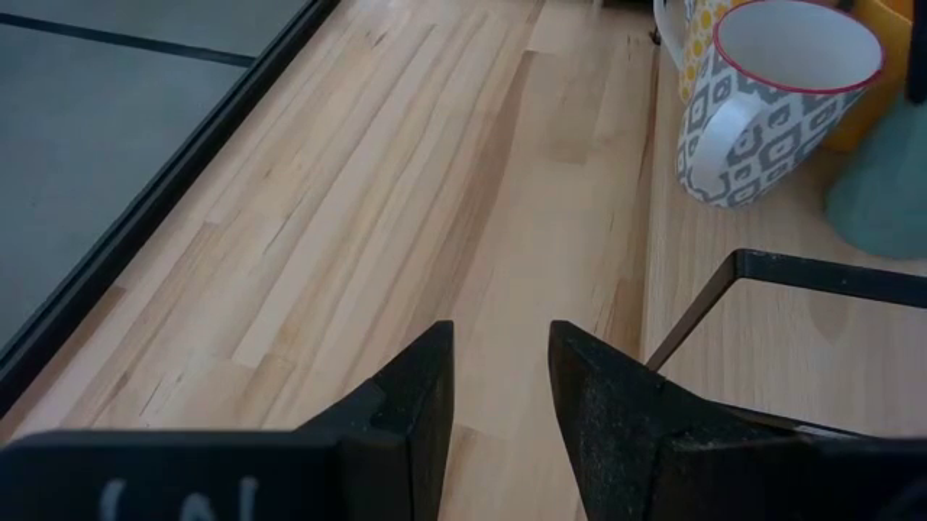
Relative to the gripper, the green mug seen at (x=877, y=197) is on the right.
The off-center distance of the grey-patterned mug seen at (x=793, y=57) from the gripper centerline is 6.8 inches right.
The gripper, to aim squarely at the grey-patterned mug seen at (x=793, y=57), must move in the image up.
